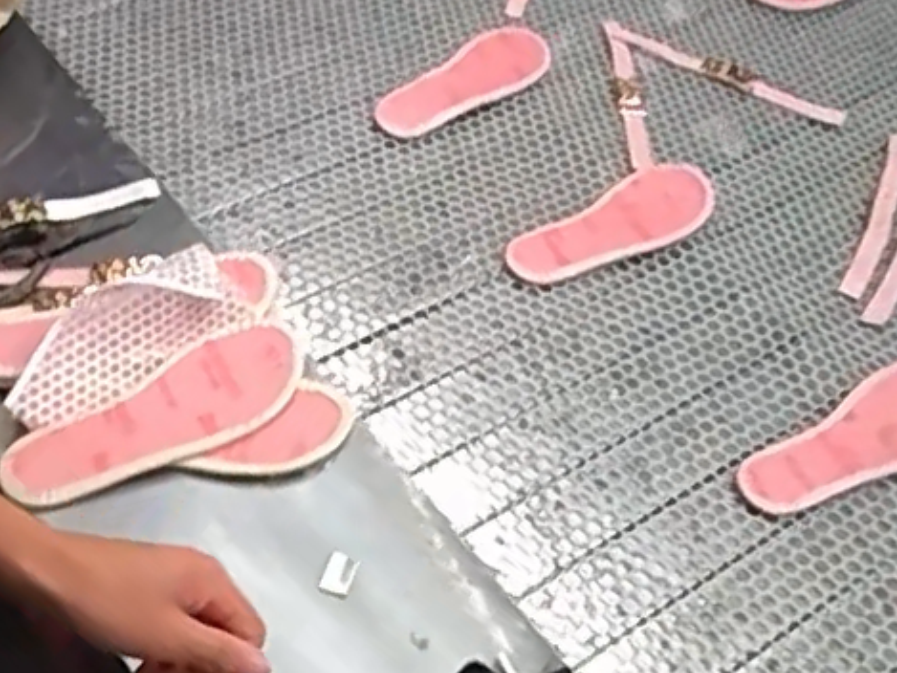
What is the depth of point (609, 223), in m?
1.000
